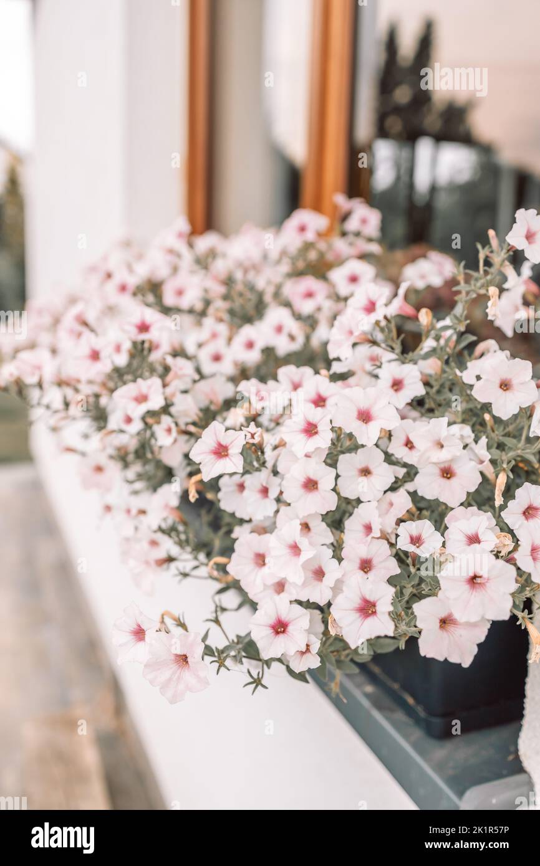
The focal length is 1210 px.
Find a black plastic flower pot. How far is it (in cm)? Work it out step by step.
Pixel: (459, 684)
Opposite edges: (388, 691), (525, 675)
Size in pixels = √((525 - 388)² + (691 - 675)²) = 138 px
Actual size ≈ 11.9 cm
Distance from the camera = focal length × actual size / size in pixels = 1210 × 11.9 / 138 = 104.3 cm
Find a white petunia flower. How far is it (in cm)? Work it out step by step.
Pixel: (447, 632)
Opposite edges: (413, 604), (475, 655)
Size in pixels = √((475 - 413)² + (655 - 604)²) = 80 px
Actual size ≈ 5.8 cm
Distance from the camera = focal length × actual size / size in pixels = 1210 × 5.8 / 80 = 87.7 cm
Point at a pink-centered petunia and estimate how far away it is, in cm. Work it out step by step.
Pixel: (479, 586)
Opposite edges: (440, 573), (511, 599)
Size in pixels = √((511 - 440)² + (599 - 573)²) = 76 px
Actual size ≈ 5.2 cm
Distance from the camera = focal length × actual size / size in pixels = 1210 × 5.2 / 76 = 82.8 cm
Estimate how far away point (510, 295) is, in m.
1.106
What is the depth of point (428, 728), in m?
1.044
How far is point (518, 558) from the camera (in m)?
0.854
